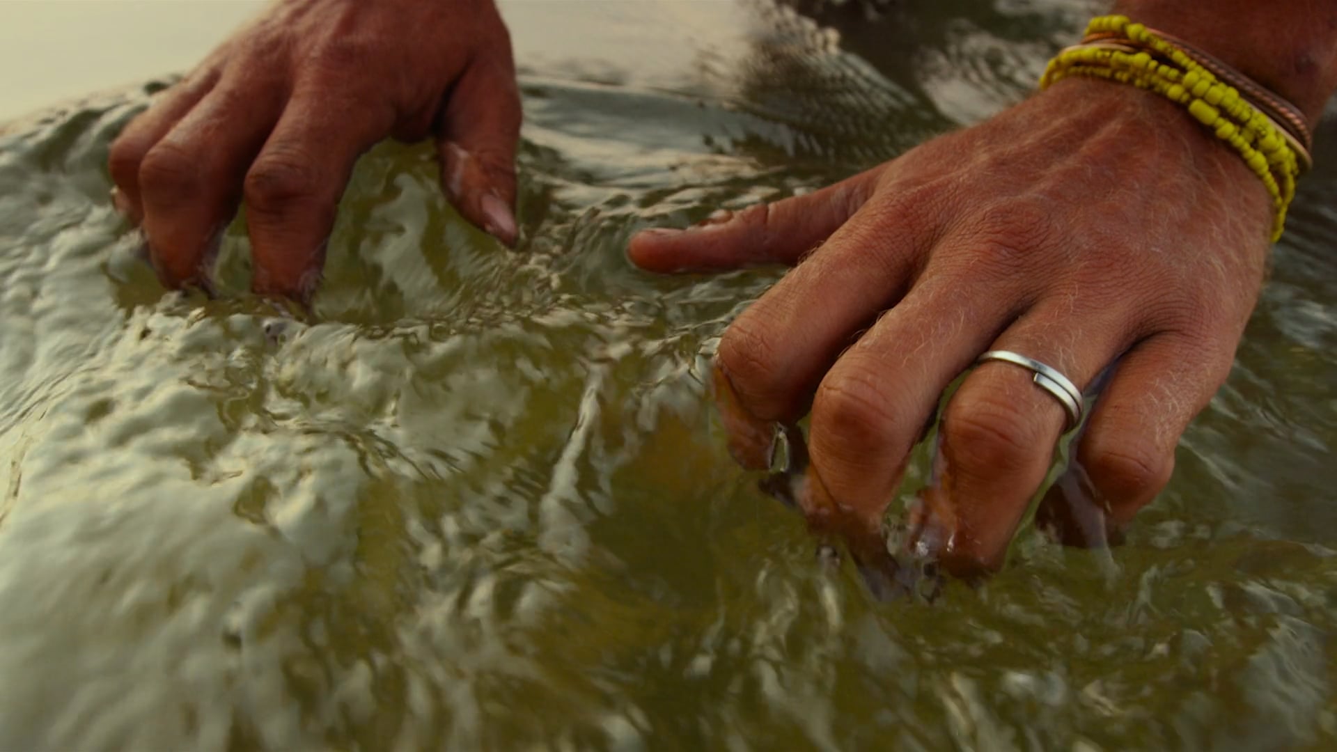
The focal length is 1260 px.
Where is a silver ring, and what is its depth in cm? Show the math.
Position in the image: (1044, 381)
Edge pixels: (991, 349), (1081, 407)
Apparent span = sqrt((1081 - 991)^2 + (407 - 349)^2) = 107 px
Actual span: about 2.1 cm
Distance = focal length * actual span / apparent span = 1260 * 2.1 / 107 = 24.7 cm
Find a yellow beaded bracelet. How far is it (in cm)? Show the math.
Position in the image: (1187, 91)
Edge pixels: (1088, 33), (1297, 171)
Apparent span = sqrt((1297 - 1088)^2 + (171 - 33)^2) = 250 px
Actual span: about 6.3 cm
Distance = focal length * actual span / apparent span = 1260 * 6.3 / 250 = 31.8 cm
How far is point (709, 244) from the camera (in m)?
0.336
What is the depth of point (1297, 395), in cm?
32.8
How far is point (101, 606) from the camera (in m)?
0.238
